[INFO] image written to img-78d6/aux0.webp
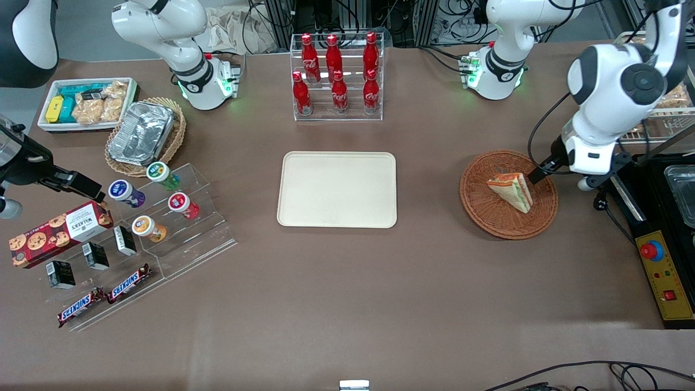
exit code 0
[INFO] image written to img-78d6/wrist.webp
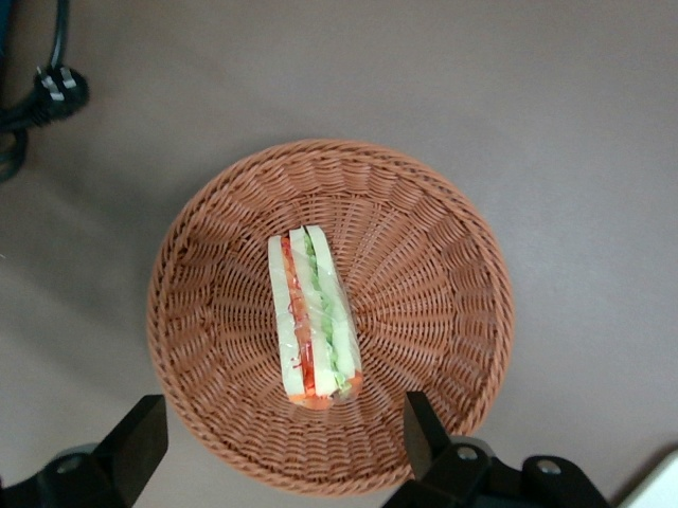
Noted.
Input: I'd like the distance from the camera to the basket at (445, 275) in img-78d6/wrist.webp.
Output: 36.0cm from the camera.
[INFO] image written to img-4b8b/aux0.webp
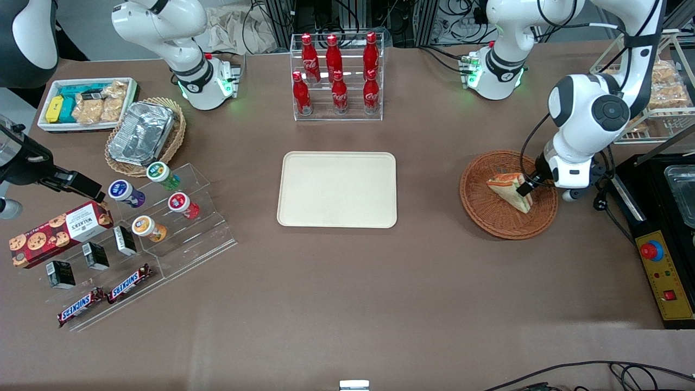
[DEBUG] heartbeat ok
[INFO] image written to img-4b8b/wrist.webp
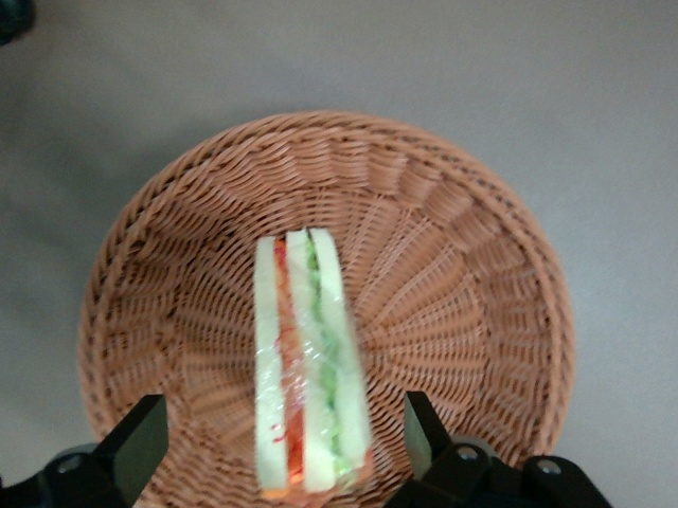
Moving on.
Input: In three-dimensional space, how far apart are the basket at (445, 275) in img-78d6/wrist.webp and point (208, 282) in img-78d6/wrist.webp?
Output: About 20.8cm, straight-line.
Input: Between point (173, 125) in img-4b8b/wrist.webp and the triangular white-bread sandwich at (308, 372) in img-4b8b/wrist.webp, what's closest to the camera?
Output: Pretty sure it's the triangular white-bread sandwich at (308, 372) in img-4b8b/wrist.webp.
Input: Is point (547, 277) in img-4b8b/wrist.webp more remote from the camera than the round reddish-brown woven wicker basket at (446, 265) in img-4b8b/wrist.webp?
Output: Nope
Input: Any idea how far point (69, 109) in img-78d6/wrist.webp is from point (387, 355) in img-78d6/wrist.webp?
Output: About 34.6cm apart.
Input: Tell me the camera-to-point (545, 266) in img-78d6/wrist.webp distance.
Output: Point (545, 266) in img-78d6/wrist.webp sits about 37.0cm away.
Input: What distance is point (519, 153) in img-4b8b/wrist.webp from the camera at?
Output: Its depth is about 27.5cm.
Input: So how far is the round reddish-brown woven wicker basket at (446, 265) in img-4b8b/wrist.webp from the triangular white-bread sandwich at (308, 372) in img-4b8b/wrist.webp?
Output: The distance is about 12.7cm.
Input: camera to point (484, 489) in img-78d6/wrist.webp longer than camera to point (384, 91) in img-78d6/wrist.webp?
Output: Nope
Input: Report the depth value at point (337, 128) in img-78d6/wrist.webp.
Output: About 35.6cm.
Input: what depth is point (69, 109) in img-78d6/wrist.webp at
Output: 34.7cm or so.
